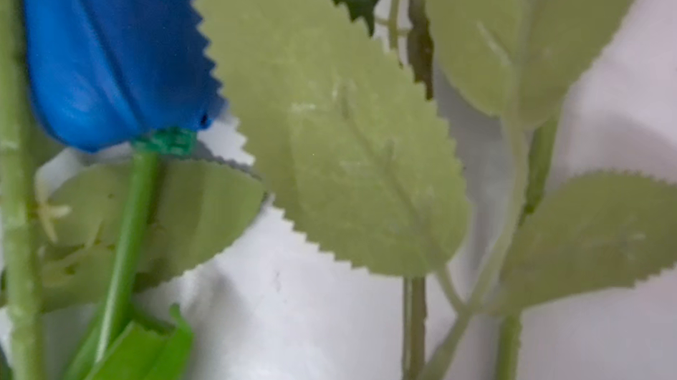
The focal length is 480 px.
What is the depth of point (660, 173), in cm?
10.0
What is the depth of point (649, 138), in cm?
10.0
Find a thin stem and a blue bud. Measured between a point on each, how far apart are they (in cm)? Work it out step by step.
Thin stem: pixel (145, 159), depth: about 9.5 cm
Blue bud: pixel (122, 81), depth: about 8.1 cm
Difference in the image plane: about 1.3 cm
Depth difference = 9.5 - 8.1 = 1.4 cm
Total distance = sqrt(difference in the image plane^2 + depth difference^2) = sqrt(1.3^2 + 1.4^2) = 1.9 cm
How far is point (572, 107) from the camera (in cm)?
10.1
